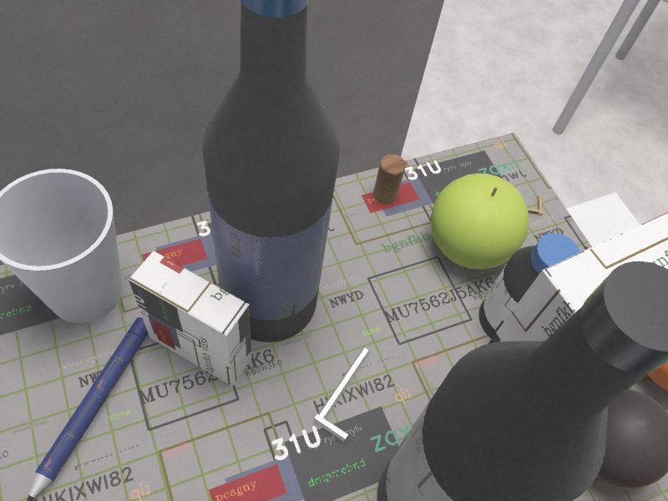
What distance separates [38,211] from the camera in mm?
458

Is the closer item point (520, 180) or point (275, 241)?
point (275, 241)

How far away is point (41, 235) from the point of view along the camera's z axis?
0.473 m

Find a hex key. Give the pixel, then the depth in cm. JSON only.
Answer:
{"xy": [336, 396], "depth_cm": 47.5}

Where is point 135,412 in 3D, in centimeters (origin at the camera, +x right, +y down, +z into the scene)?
(-14.1, 11.5, 46.1)

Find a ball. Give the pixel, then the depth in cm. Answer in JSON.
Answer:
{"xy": [635, 442], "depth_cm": 41.8}

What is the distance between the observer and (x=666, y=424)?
1.397ft

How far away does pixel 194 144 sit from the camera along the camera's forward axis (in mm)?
856

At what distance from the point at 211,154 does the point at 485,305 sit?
0.266 meters

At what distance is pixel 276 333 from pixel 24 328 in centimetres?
18.9

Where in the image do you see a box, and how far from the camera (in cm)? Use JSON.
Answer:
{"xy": [194, 317], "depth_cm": 40.4}

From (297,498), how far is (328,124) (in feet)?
0.837

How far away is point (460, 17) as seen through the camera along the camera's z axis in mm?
1856

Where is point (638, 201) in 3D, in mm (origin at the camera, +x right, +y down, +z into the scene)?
(733, -118, 1559)

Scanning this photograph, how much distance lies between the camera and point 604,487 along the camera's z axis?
0.464 metres

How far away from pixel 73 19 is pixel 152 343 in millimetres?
355

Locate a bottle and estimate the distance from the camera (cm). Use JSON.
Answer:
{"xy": [535, 402], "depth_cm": 24.2}

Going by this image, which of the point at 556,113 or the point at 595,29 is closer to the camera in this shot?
the point at 556,113

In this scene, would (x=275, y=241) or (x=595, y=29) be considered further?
(x=595, y=29)

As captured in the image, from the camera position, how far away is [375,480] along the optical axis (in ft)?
1.481

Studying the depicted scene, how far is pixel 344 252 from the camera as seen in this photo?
547 mm
